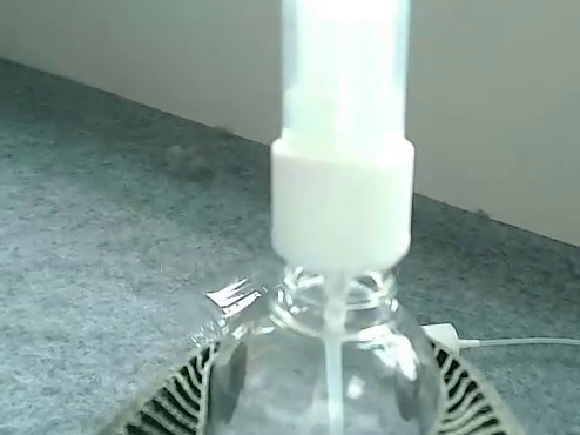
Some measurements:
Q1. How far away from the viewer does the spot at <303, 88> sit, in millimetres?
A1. 75 mm.

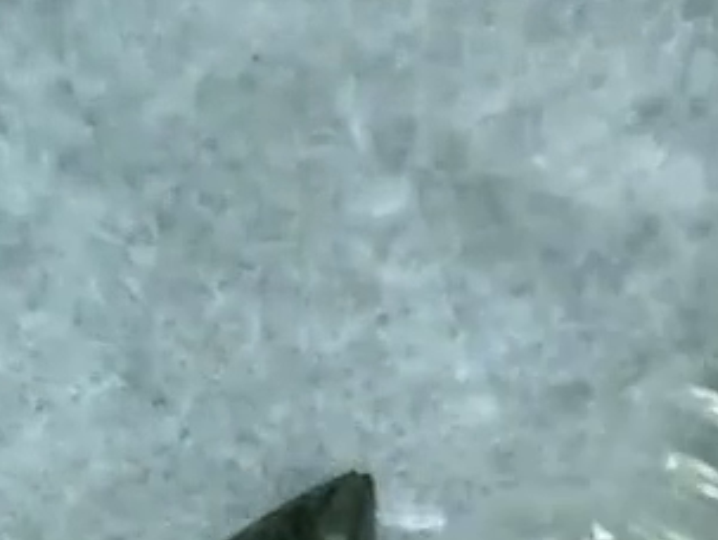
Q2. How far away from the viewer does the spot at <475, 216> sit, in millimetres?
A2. 109 mm.

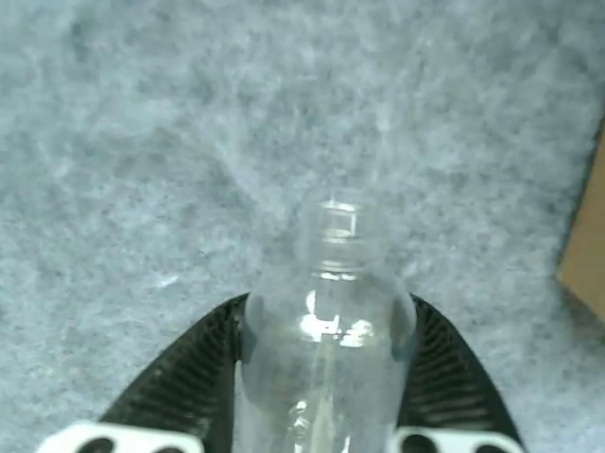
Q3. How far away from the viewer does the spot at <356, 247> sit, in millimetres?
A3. 109 mm.

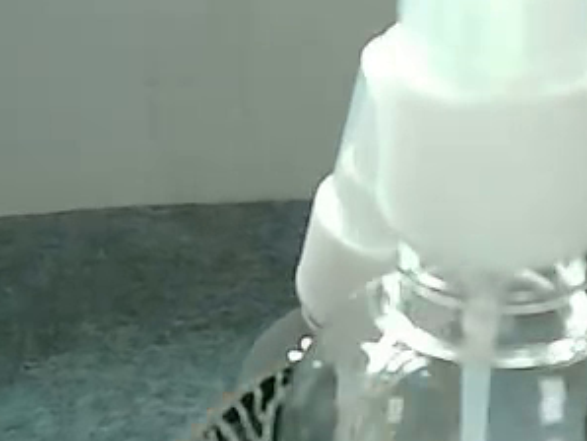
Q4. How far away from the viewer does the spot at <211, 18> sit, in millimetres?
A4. 376 mm.

